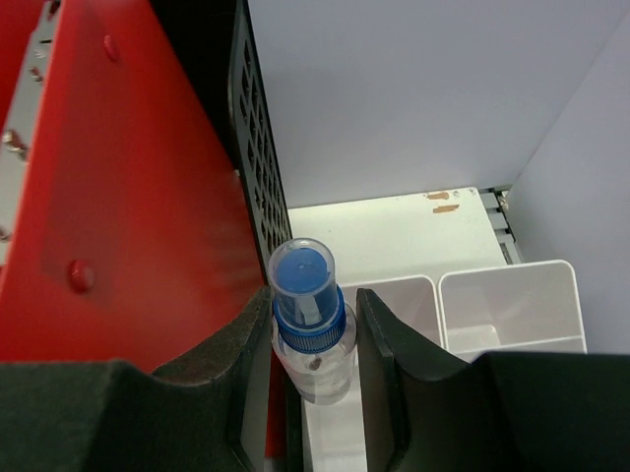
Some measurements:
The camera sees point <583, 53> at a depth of 0.32 m.
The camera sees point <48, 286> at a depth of 0.09 m.
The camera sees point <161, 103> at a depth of 0.18 m.
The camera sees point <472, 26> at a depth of 0.28 m.
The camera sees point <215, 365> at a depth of 0.08 m.
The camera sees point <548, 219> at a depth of 0.41 m.
